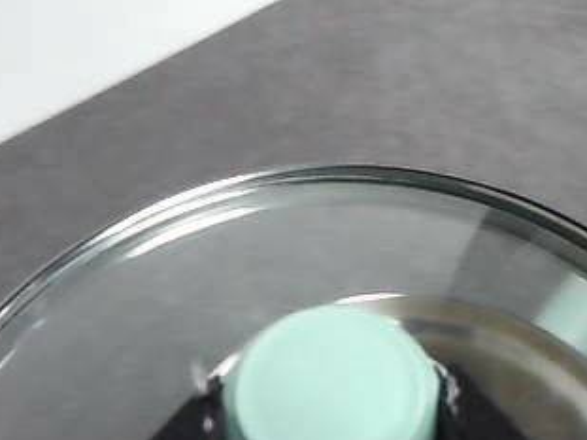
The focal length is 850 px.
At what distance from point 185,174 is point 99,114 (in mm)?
113

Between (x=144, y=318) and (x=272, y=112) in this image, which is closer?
(x=144, y=318)

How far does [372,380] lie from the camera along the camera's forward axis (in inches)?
4.38

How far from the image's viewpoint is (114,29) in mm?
706

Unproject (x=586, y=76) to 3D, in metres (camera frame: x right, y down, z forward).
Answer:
(0.245, -0.120, 0.705)

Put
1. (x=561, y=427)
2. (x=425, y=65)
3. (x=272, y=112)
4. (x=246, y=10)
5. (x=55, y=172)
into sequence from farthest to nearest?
(x=246, y=10), (x=425, y=65), (x=272, y=112), (x=55, y=172), (x=561, y=427)

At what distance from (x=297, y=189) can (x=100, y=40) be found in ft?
1.795

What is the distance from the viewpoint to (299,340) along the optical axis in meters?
0.117

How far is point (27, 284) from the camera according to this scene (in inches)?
6.99

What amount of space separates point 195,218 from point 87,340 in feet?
0.114

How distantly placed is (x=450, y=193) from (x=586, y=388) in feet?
0.165

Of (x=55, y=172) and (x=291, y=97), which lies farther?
(x=291, y=97)

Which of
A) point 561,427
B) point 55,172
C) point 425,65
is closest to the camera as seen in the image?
point 561,427

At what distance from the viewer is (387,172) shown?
19.3cm

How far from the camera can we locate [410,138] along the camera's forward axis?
2.122ft

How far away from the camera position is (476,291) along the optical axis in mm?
184

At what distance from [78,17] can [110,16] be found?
30 millimetres

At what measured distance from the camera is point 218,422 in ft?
0.346

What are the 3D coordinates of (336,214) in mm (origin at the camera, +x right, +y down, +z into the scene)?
(10, -1, 193)

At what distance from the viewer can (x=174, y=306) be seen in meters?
0.186

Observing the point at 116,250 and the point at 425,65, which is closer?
the point at 116,250

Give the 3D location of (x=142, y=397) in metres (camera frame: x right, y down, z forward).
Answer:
(-0.031, 0.037, 0.180)

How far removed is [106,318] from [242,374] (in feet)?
0.252
